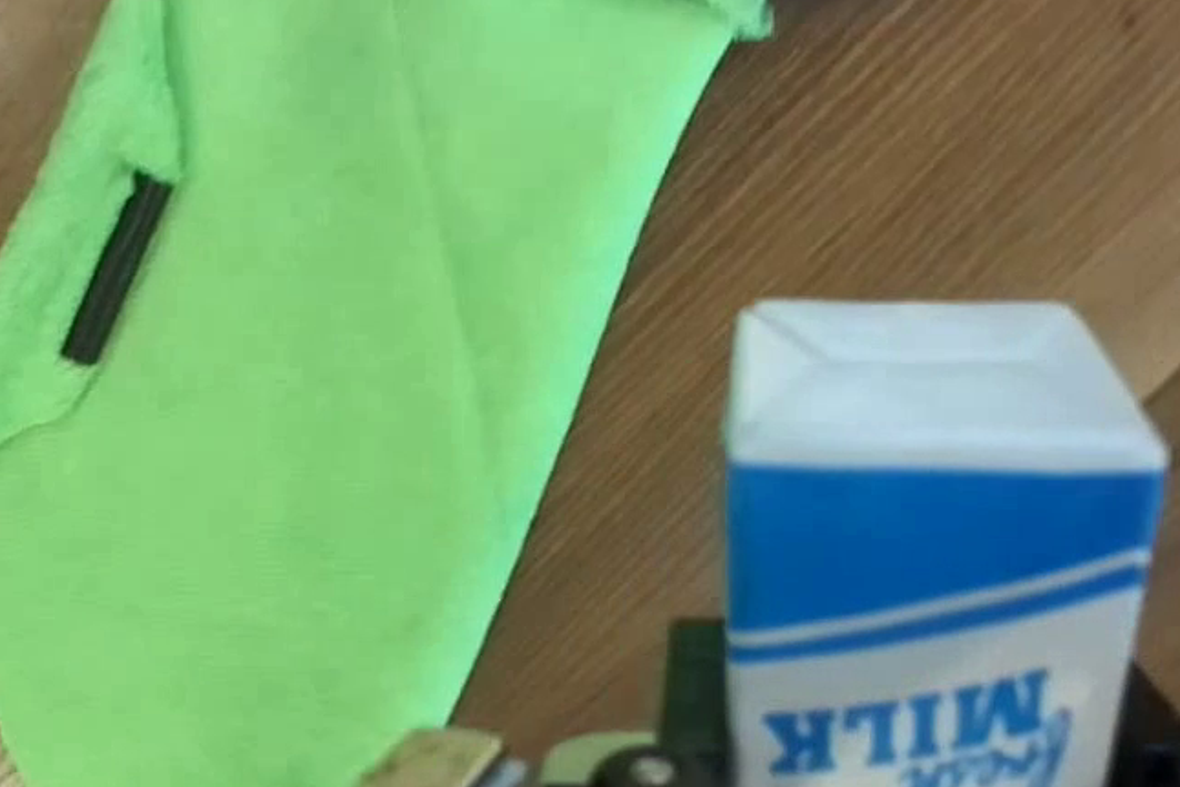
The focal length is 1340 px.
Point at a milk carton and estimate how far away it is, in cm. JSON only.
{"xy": [934, 627], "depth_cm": 12.7}
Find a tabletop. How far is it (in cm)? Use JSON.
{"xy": [1014, 136], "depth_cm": 33.2}
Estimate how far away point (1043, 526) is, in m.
0.122
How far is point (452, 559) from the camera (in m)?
0.352
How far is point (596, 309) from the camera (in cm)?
32.6
